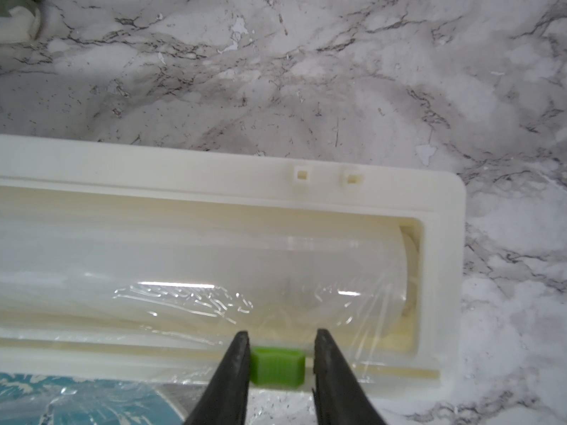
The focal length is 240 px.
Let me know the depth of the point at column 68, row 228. 0.102 m.
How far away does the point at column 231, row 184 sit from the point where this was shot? 0.098 m.
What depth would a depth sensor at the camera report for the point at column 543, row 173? 0.189 m.
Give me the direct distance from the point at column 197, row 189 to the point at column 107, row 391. 0.153 m.
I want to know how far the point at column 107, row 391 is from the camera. 0.153 m.
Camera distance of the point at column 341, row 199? 0.100 m.
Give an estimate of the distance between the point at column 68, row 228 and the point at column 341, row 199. 0.119 m.
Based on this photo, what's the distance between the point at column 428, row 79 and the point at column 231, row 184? 0.178 m.
